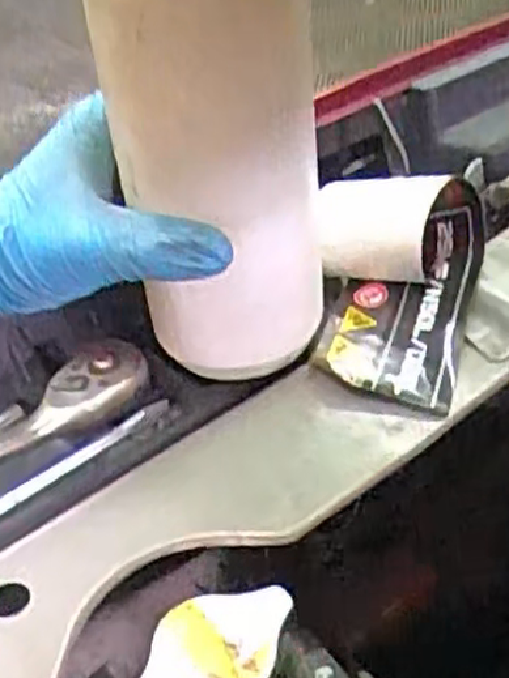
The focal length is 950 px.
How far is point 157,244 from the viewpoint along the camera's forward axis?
0.375 meters

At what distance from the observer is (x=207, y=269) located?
14.86 inches

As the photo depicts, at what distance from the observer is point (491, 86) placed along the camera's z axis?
0.677 m

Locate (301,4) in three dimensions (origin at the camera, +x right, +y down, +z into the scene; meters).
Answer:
(0.016, -0.116, 0.347)

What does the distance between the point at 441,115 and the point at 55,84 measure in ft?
6.256

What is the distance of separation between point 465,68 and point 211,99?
0.316 m

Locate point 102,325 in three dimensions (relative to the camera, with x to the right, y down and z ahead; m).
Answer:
(-0.073, -0.006, 0.460)

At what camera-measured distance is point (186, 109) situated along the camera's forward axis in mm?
377

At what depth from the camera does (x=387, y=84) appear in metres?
0.607

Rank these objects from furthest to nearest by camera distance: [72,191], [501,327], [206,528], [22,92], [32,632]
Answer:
[22,92] → [501,327] → [72,191] → [206,528] → [32,632]

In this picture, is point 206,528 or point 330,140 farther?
point 330,140

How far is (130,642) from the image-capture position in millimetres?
395

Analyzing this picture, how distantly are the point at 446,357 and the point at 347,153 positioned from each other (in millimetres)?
203

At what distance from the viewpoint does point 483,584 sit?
0.592m

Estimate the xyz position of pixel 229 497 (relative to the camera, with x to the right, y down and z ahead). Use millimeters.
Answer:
(-10, 63, 372)

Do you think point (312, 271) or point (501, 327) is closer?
point (312, 271)

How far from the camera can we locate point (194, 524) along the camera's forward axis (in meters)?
0.362

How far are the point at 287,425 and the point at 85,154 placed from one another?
0.140m

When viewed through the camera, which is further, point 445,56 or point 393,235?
point 445,56

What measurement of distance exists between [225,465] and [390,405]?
0.078 metres

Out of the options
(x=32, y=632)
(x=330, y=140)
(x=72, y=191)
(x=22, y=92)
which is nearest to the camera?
(x=32, y=632)

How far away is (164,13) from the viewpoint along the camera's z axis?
0.332m

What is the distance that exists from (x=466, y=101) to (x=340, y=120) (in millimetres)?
115
